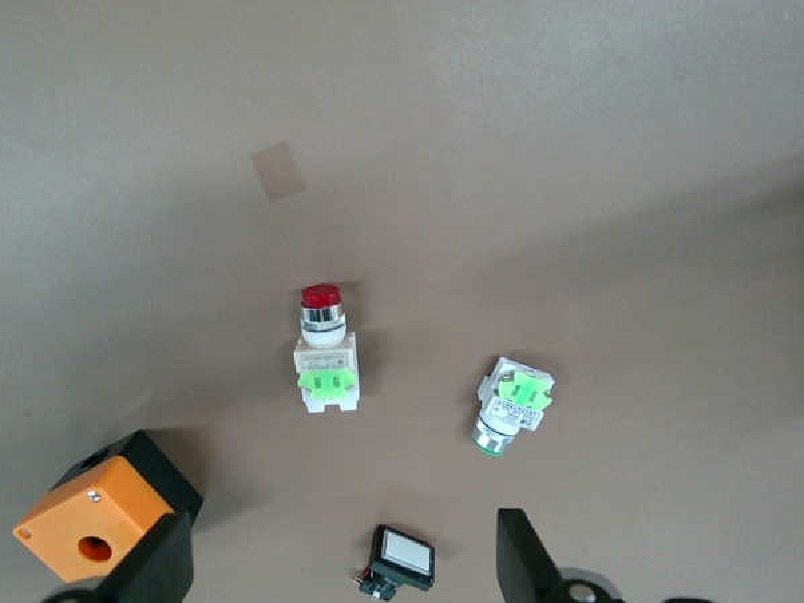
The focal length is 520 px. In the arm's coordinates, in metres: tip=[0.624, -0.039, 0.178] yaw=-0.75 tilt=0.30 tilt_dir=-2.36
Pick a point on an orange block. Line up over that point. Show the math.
Orange block: at (88, 522)
Where the gripper would land: (366, 313)
Gap right in the image ≈ -0.175 m
Gap up in the image ≈ -0.111 m
Image right, in the arm's axes = (cos(yaw), sin(yaw)) = (cos(-0.75), sin(-0.75)) = (0.732, -0.682)
Image up, in the arm's axes = (-sin(yaw), cos(yaw)) = (0.682, 0.732)
Move = gap right × image right + gap up × image up = -0.175 × (0.732, -0.682) + (-0.111) × (0.682, 0.732) = (-0.204, 0.038) m
New position = tip + move = (0.624, -0.039) + (-0.204, 0.038) = (0.420, -0.001) m
Length of the move = √((-0.204)² + 0.038²) = 0.208 m
Lined up before moving (within 0.02 m)? 0.208 ≥ 0.02, so no
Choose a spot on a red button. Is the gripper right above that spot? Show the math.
Red button: at (324, 352)
Where the gripper would land: (366, 313)
Gap right in the image ≈ -0.025 m
Gap up in the image ≈ -0.014 m
Image right, in the arm's axes = (cos(yaw), sin(yaw)) = (cos(-0.75), sin(-0.75)) = (0.732, -0.682)
Image up, in the arm's axes = (-sin(yaw), cos(yaw)) = (0.682, 0.732)
Move = gap right × image right + gap up × image up = -0.025 × (0.732, -0.682) + (-0.014) × (0.682, 0.732) = (-0.028, 0.007) m
New position = tip + move = (0.624, -0.039) + (-0.028, 0.007) = (0.596, -0.032) m
Length of the move = √((-0.028)² + 0.007²) = 0.029 m
Lined up (within 0.02 m)? 0.029 ≥ 0.02, so no
